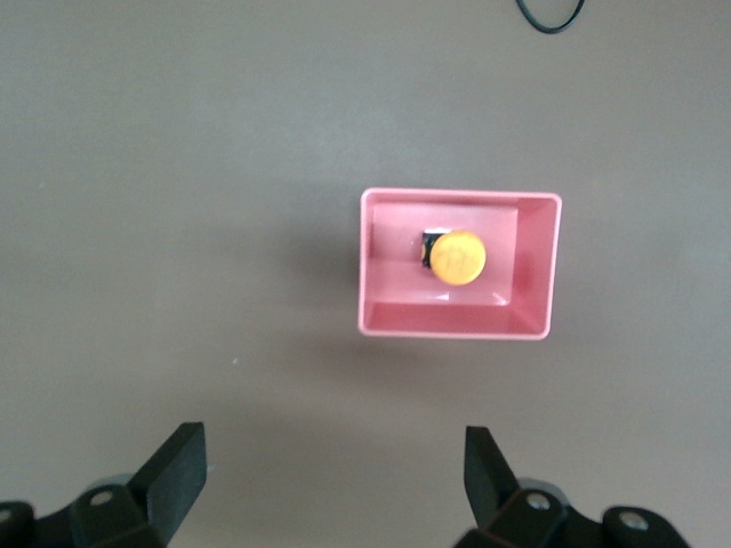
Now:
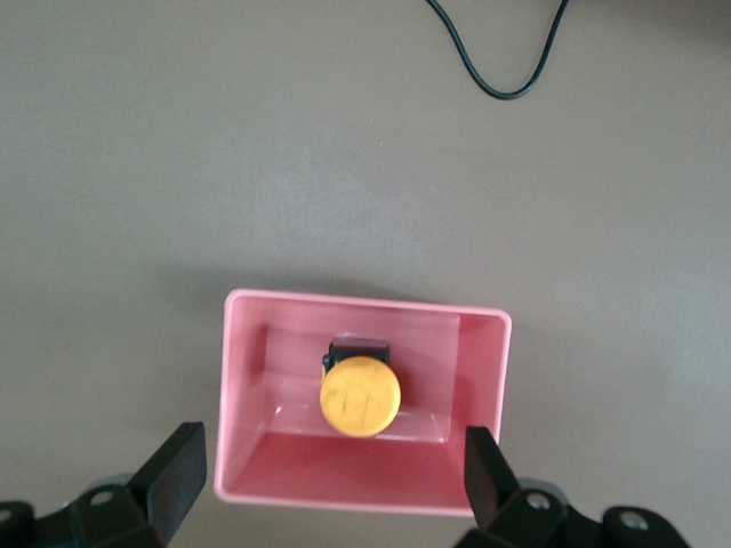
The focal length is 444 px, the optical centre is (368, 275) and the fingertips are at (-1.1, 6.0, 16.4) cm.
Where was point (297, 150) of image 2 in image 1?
[389, 86]
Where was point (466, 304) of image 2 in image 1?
[528, 191]
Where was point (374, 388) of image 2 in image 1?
[468, 250]
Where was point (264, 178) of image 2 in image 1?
[365, 110]
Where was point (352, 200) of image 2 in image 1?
[433, 123]
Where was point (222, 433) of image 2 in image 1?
[363, 289]
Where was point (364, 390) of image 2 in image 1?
[461, 251]
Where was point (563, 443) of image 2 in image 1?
[598, 304]
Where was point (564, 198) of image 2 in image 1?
[599, 111]
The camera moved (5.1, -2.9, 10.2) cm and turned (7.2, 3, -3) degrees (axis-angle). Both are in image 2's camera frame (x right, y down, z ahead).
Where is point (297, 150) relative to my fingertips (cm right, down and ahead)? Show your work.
Match in image 1: (389, 86)
Lens distortion: small
With the camera's turn undone = (389, 86) rotated by (-7.2, -3, 3) degrees = (373, 150)
Shift in x = 373 - 297 = 76 px
Pixels from centre = 373 - 368 = 5 px
Depth = (focal length · move right - pixels from centre · move ahead) / shift = (444 · 5.1 - 5 · 10.2) / 76 = (2264.4 - 51) / 76 = 2213.4 / 76 = 29.1 cm
Right of the camera = (x - centre x) · depth / focal length = (297 - 368) · 29.1 / 444 = -4.7 cm
Down from the camera = (y - centre y) · depth / focal length = (150 - 275) · 29.1 / 444 = -8.2 cm
From the fingertips = (right, down, depth) - fingertips = (-4.7, -8.2, 29.1) - (-1.1, 6.0, 16.4) = (-3.6, -14.2, 12.7) cm
Would the fingertips close on that exact spot? no
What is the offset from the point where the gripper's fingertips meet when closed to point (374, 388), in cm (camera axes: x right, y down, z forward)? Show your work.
Match in image 1: (468, 250)
Lens distortion: small
With the camera's turn undone = (468, 250) rotated by (-7.2, -3, 3) degrees = (444, 310)
Shift in y = 310 - 388 = -78 px
Pixels from centre = 310 - 275 = 35 px
Depth = (focal length · move down - pixels from centre · move ahead) / shift = (444 · (-2.9) - 35 · 10.2) / (-78) = (-1287.6 - 357) / (-78) = -1644.6 / (-78) = 21.1 cm
Right of the camera = (x - centre x) · depth / focal length = (374 - 368) · 21.1 / 444 = 0.3 cm
Down from the camera = (y - centre y) · depth / focal length = (388 - 275) · 21.1 / 444 = 5.4 cm
From the fingertips = (right, down, depth) - fingertips = (0.3, 5.4, 21.1) - (-1.1, 6.0, 16.4) = (1.4, -0.6, 4.7) cm
Would the fingertips close on that exact spot? no
